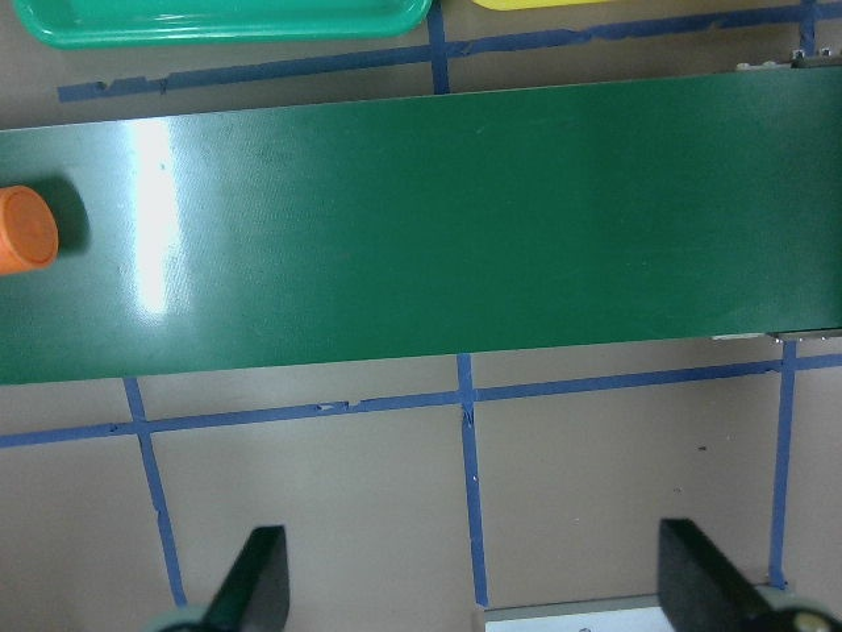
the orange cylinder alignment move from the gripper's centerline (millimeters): left: 228, then up: 89
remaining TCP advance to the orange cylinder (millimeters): 182
